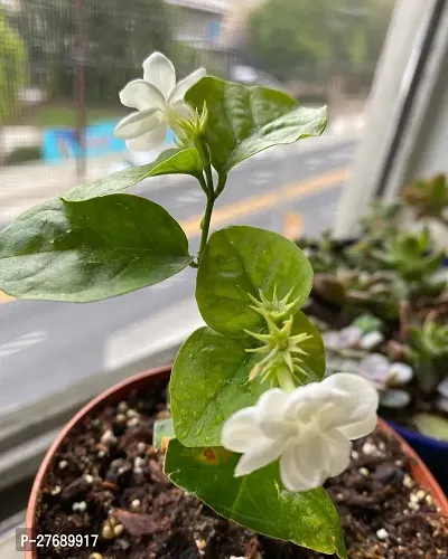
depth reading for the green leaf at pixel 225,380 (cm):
23
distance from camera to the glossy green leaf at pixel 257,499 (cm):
24
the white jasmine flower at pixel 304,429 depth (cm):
20
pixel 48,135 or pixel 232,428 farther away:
pixel 48,135
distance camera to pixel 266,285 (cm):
23
